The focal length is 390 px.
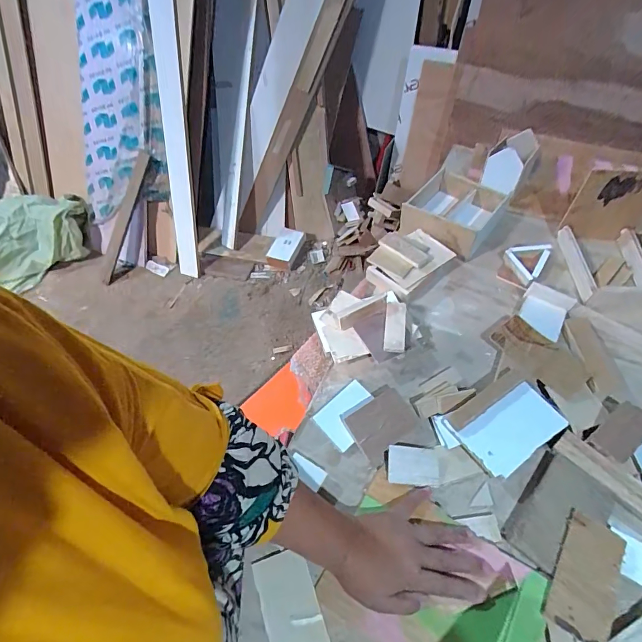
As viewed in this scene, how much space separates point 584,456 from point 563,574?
144 millimetres

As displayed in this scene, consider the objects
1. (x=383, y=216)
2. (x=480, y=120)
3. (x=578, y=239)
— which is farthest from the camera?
(x=383, y=216)

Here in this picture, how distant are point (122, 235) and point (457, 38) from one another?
140.1 centimetres

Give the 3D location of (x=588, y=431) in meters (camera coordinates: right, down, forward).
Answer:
(0.349, 0.144, 0.513)

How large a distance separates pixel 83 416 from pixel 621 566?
1.813ft

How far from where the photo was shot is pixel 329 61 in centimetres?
152.5

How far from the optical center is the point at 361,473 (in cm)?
51.4

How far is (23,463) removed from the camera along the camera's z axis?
14.8 centimetres

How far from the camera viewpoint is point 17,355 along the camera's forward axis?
0.491ft

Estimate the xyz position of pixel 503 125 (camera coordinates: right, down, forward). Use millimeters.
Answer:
(540, -580, 1167)

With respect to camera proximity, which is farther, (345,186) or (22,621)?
(345,186)

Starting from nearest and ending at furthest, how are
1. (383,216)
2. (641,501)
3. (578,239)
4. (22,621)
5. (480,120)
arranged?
1. (22,621)
2. (641,501)
3. (578,239)
4. (480,120)
5. (383,216)

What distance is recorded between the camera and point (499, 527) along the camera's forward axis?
47.0cm

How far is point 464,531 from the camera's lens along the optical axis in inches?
17.86

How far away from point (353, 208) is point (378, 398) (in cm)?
119.9

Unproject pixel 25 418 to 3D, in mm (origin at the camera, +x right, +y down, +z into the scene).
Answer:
(-112, 37, 149)

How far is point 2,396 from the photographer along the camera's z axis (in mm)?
143

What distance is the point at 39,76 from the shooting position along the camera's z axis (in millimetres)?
1485

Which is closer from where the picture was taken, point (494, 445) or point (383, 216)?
point (494, 445)

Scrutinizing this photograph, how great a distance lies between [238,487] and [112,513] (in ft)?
0.493

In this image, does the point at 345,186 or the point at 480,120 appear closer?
the point at 480,120

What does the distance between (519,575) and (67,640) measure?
1.463ft

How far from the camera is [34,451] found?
0.152 m
